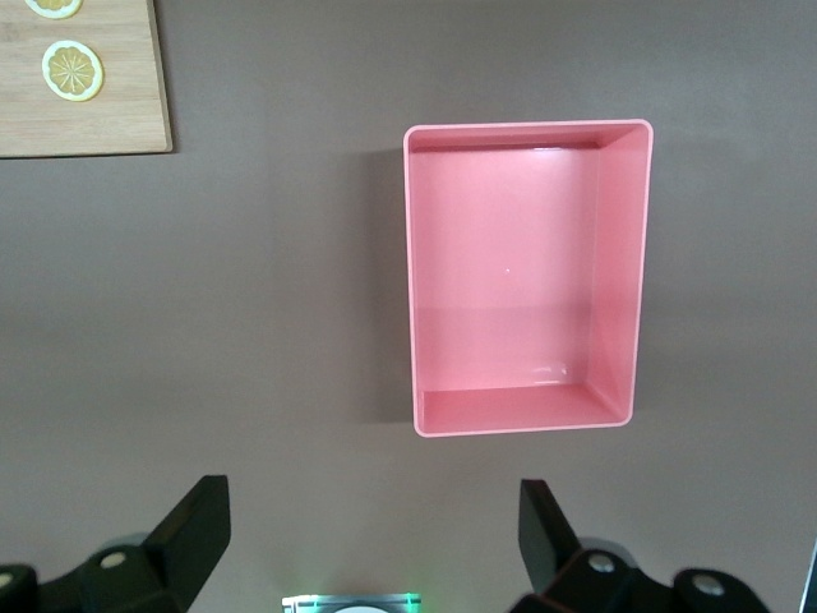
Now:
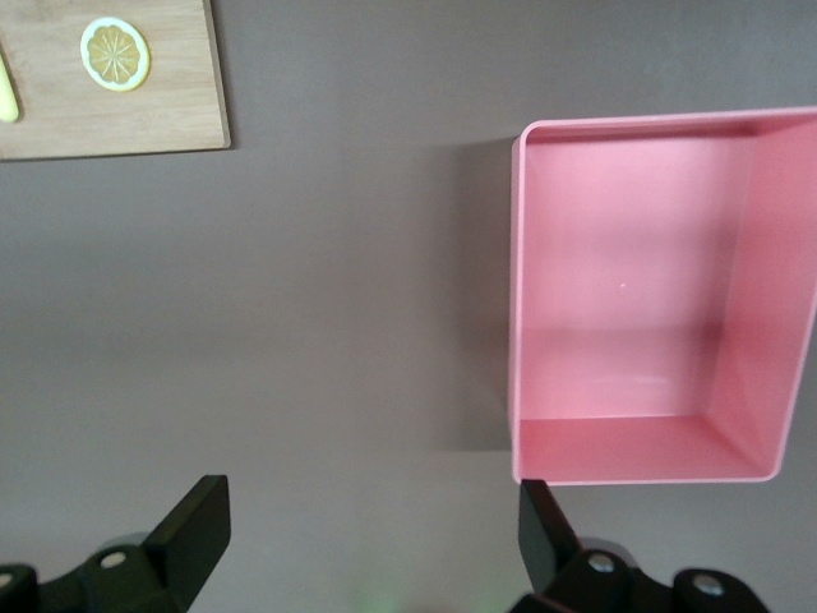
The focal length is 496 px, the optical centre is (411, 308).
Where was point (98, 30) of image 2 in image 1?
[59, 50]
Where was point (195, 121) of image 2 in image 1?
[141, 128]
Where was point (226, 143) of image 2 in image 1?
[168, 147]
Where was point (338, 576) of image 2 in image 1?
[268, 553]
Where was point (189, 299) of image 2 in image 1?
[131, 284]
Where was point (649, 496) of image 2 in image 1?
[544, 460]
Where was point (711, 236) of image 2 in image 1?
[574, 229]
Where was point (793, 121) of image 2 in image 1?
[618, 135]
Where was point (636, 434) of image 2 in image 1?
[524, 398]
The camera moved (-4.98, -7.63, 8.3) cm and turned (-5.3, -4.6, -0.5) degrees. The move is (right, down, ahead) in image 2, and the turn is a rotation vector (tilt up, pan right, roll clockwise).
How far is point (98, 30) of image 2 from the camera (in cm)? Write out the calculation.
Match in image 1: (59, 50)
Lens distortion: small
With the camera's turn undone = (59, 50) rotated by (5.3, 4.6, 0.5) degrees = (102, 1)
Shift in y = 1 - 30 = -29 px
Pixels from centre = 1 - 308 = -307 px
Depth = (focal length · move down - pixels from centre · move ahead) / shift = (496 · (-7.63) - (-307) · 8.3) / (-29) = (-3784.48 - (-2548.1)) / (-29) = -1236.38 / (-29) = 42.6 cm
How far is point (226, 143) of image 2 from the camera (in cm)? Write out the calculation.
Match in image 1: (168, 147)
Lens distortion: small
With the camera's turn undone = (168, 147) rotated by (5.3, 4.6, 0.5) degrees = (210, 99)
Shift in y = 99 - 143 = -44 px
Pixels from centre = 99 - 308 = -209 px
Depth = (focal length · move down - pixels from centre · move ahead) / shift = (496 · (-7.63) - (-209) · 8.3) / (-44) = (-3784.48 - (-1734.7)) / (-44) = -2049.78 / (-44) = 46.6 cm
